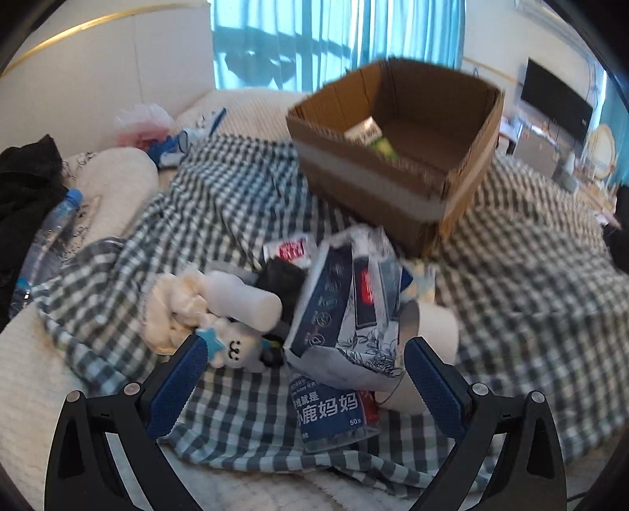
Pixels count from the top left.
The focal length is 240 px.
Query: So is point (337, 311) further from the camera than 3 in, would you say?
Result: yep
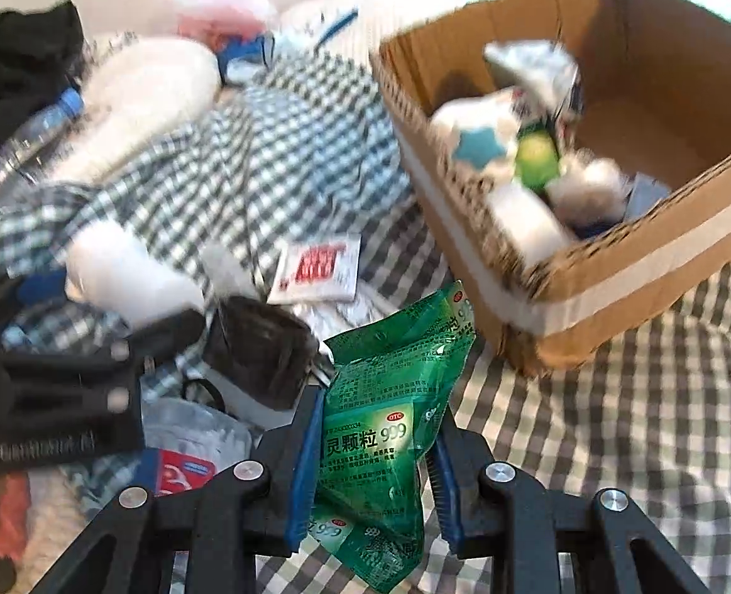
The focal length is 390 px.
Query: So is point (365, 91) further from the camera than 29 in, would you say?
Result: nope
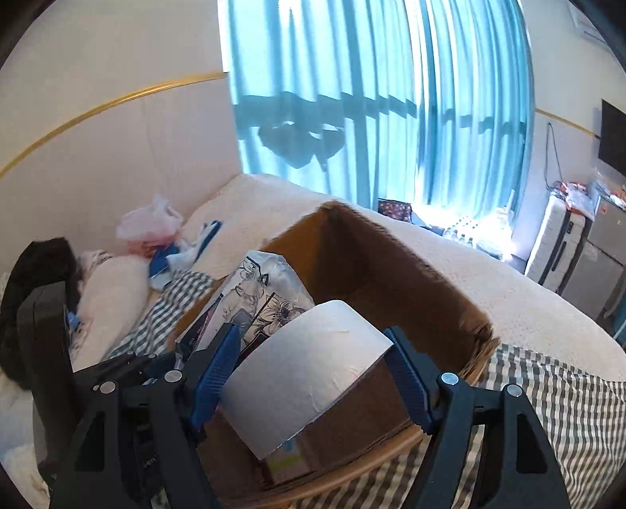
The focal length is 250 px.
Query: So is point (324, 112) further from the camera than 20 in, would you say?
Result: yep
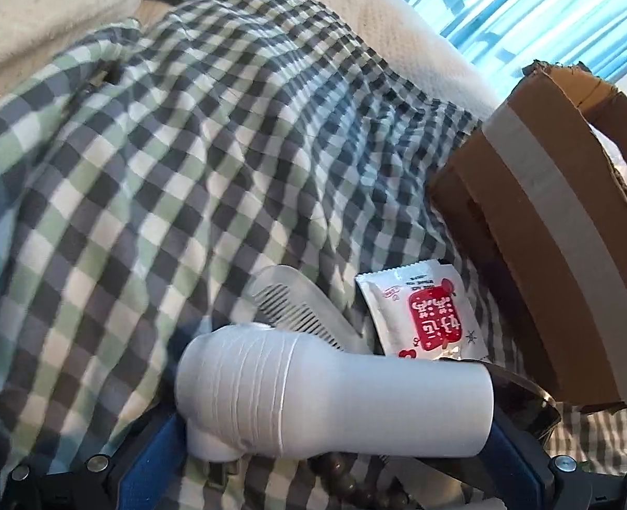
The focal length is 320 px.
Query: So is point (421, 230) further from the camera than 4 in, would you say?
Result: yep
